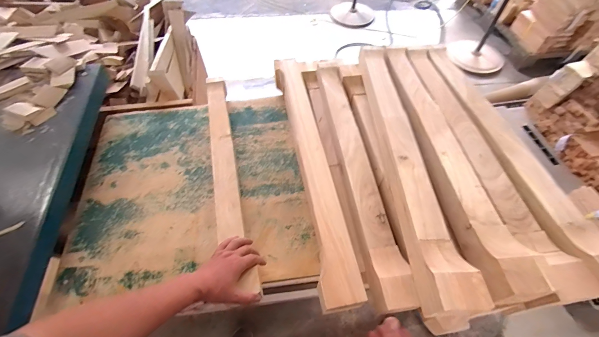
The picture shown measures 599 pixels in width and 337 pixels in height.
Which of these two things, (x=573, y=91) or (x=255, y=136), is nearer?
(x=255, y=136)

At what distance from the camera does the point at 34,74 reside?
0.88 meters

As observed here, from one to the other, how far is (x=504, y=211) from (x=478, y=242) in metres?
0.11

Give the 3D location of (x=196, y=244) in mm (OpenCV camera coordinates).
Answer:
(-263, 194, 733)

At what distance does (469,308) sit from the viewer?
1.472 feet

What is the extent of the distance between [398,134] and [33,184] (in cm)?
90.2

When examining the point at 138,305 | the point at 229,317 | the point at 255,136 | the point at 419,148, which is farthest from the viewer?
the point at 229,317

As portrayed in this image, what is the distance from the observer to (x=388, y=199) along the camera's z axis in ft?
2.17

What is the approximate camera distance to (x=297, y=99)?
84.4 cm

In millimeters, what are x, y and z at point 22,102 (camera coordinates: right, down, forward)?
(-777, -184, 806)

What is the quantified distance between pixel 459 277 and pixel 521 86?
7.919 ft

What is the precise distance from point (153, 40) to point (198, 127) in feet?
1.80

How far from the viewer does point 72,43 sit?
3.439ft

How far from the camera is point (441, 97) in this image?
0.74 m

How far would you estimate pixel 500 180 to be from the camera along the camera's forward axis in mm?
602

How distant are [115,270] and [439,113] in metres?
0.87

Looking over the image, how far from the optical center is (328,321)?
1.35 m

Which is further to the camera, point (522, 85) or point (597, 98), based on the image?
point (522, 85)

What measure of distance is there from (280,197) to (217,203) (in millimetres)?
180

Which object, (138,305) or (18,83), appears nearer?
(138,305)

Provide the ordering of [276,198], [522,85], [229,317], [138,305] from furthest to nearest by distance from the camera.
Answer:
1. [522,85]
2. [229,317]
3. [276,198]
4. [138,305]

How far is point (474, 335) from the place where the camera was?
1309 millimetres

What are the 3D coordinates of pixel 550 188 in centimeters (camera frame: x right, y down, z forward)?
(50.5, 4.0, 57.9)
